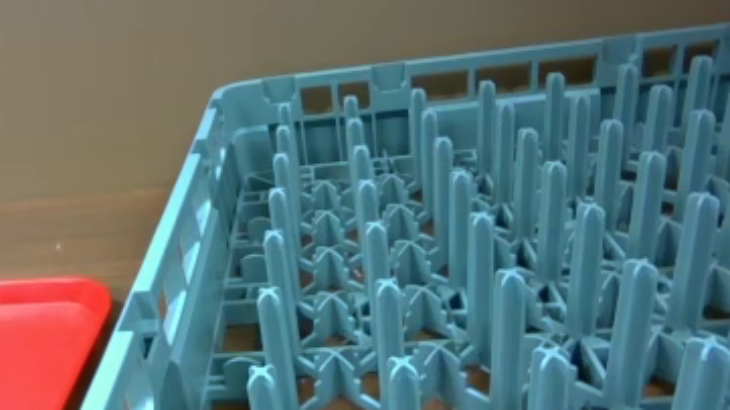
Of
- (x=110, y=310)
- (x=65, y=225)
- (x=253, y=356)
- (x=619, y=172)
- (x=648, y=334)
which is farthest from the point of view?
(x=65, y=225)

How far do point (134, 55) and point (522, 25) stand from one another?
33.5cm

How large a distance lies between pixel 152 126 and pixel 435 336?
33.9 centimetres

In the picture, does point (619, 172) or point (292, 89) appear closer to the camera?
point (619, 172)

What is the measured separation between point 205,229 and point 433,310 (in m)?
0.15

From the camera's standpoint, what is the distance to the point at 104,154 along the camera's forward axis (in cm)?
59.4

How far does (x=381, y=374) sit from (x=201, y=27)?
348mm

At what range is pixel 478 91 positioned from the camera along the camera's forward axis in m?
0.58

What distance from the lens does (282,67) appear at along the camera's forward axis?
1.883 ft

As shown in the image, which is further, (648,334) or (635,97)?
(635,97)

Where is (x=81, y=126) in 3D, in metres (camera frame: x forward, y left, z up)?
(0.580, 0.265, 0.074)

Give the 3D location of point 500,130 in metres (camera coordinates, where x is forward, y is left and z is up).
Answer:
(0.542, -0.104, 0.059)

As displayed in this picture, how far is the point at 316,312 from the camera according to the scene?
1.308ft

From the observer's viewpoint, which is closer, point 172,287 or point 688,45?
point 172,287

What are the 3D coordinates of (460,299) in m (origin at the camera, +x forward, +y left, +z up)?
(0.416, -0.056, -0.058)

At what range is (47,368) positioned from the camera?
0.39 metres

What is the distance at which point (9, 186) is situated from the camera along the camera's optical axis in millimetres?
600

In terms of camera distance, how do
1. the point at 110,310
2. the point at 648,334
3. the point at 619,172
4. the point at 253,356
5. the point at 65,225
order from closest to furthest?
the point at 648,334
the point at 253,356
the point at 110,310
the point at 619,172
the point at 65,225

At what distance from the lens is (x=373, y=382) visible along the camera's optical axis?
1.211 ft

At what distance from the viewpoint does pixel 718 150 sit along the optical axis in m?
0.53

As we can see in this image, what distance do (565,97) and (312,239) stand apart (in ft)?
0.75

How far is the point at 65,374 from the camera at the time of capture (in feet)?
1.24

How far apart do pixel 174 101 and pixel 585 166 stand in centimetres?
34.5
